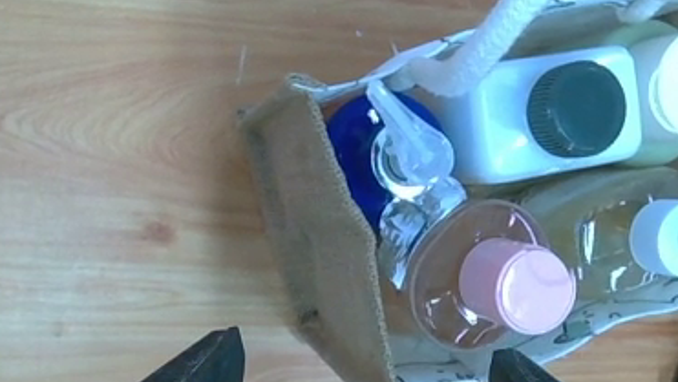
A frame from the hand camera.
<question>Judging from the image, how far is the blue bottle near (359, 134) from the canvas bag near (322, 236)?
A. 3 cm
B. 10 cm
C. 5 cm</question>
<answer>C</answer>
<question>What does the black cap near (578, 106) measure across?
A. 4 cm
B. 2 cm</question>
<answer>A</answer>
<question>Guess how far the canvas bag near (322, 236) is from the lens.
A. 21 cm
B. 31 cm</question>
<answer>B</answer>
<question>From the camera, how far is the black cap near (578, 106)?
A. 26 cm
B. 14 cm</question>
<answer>A</answer>
